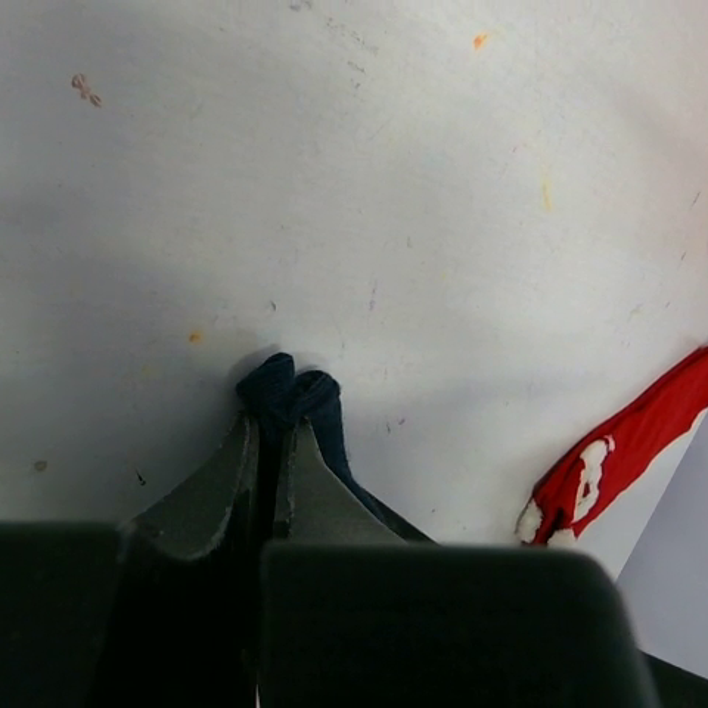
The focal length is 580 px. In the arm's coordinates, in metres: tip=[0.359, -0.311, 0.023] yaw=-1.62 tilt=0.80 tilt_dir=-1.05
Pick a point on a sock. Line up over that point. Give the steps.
Sock: pixel (614, 456)
Going straight down, the gripper lands at: (253, 408)
Offset right in the picture ~ 0.256 m
Offset up in the picture ~ -0.132 m
Picture right, in the arm's axes = (cos(yaw), sin(yaw)) = (cos(-1.62), sin(-1.62)) = (-0.049, -0.999)
Picture up, in the arm's axes = (-sin(yaw), cos(yaw)) = (0.999, -0.049)
Move = offset right * picture right + offset up * picture up = 0.256 * (-0.049, -0.999) + (-0.132) * (0.999, -0.049) = (-0.144, -0.249) m
Target = tip + move = (0.359, -0.311) + (-0.144, -0.249) = (0.215, -0.560) m
Distance to move = sqrt((-0.144)**2 + (-0.249)**2) = 0.288 m
Already lined up (within 0.02 m)? 0.288 >= 0.02, so no
